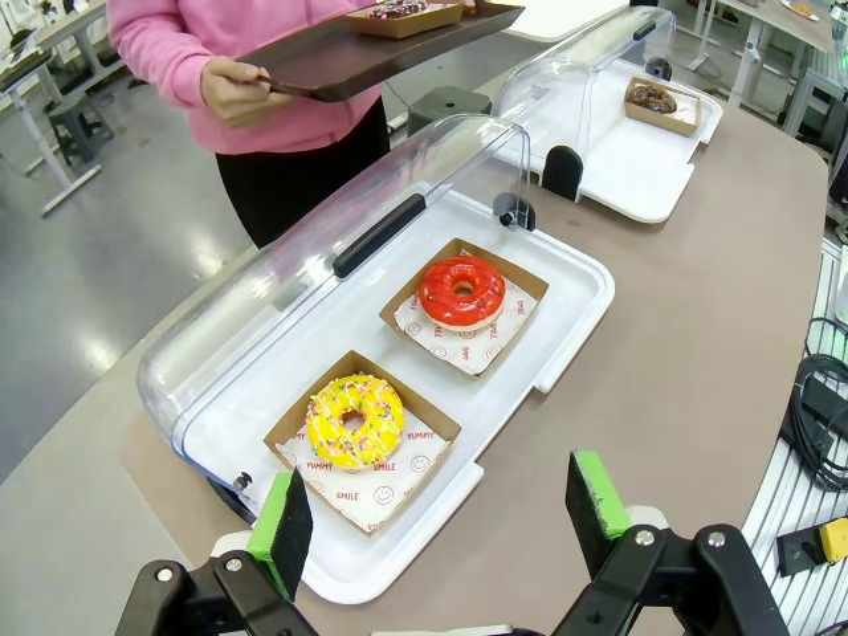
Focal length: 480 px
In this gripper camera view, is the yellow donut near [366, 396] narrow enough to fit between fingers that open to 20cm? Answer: yes
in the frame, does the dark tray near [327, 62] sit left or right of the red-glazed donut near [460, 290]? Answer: left
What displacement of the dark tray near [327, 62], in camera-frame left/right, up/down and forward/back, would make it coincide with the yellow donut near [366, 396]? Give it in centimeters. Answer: 6.2cm right, 38.3cm down, 6.8cm back
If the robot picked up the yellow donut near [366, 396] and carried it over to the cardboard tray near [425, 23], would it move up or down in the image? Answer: up
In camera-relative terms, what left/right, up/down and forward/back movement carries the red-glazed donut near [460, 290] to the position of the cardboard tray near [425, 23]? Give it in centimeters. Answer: 3.7cm left, 36.9cm up, 3.5cm forward
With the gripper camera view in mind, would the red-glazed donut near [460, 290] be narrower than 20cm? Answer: yes
